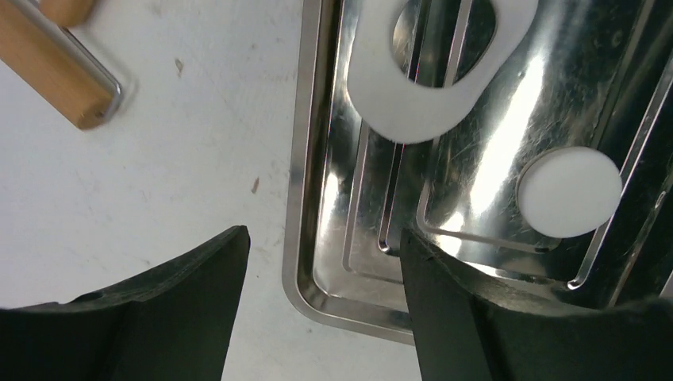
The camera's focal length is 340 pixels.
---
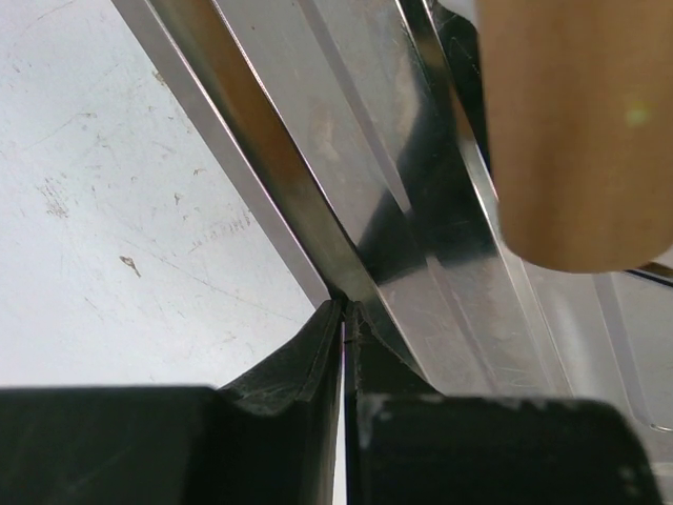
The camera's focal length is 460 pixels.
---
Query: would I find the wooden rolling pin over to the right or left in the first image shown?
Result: left
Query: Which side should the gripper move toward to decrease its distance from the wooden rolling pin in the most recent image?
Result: right
